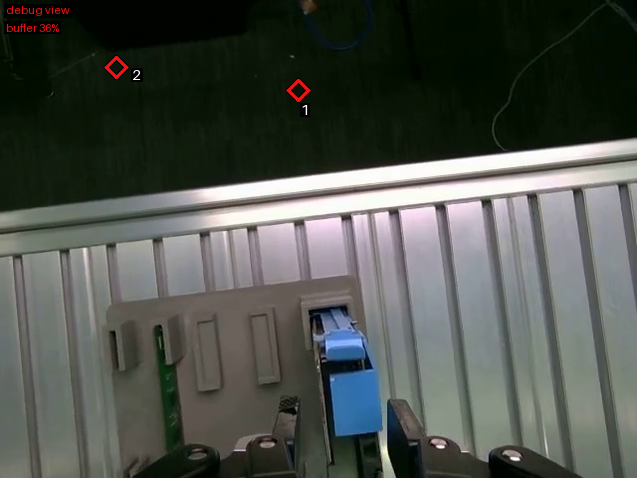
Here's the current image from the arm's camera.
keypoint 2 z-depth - 1.122 m
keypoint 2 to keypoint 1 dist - 0.528 m
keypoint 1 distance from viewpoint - 1.135 m
